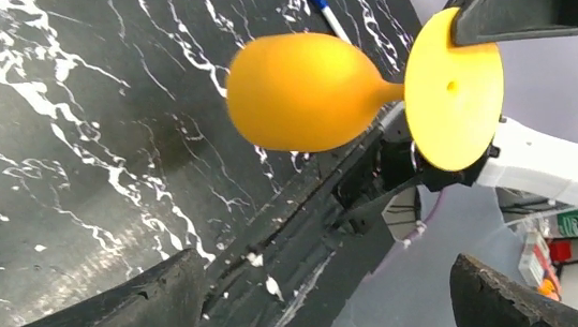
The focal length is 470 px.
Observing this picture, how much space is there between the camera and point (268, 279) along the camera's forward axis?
0.448 m

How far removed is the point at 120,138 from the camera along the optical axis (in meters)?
0.378

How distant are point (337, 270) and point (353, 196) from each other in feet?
0.289

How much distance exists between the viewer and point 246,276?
17.08 inches

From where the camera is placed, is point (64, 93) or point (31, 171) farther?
point (64, 93)

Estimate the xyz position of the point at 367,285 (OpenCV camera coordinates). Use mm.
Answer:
(93, 145, 533)

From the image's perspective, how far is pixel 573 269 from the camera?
258.9cm

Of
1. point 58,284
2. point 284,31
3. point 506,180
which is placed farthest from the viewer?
point 284,31

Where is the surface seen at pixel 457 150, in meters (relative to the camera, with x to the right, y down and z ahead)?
(0.084, -0.006, 0.225)

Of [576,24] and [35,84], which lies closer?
[576,24]

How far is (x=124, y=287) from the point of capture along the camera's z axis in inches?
4.21

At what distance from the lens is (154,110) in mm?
401

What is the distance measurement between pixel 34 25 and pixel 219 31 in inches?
6.23

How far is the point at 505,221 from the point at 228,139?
0.588 m

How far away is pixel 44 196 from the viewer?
336 millimetres

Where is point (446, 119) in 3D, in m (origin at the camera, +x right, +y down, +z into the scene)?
(0.076, -0.021, 0.220)

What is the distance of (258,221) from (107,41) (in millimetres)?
201

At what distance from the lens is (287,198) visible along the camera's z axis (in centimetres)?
48.2

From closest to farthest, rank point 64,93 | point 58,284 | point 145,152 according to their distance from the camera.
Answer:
point 58,284 → point 64,93 → point 145,152

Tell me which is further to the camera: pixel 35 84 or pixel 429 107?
pixel 35 84

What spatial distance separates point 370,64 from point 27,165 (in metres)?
0.241

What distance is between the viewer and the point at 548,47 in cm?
66.2

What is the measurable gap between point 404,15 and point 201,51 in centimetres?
36.6
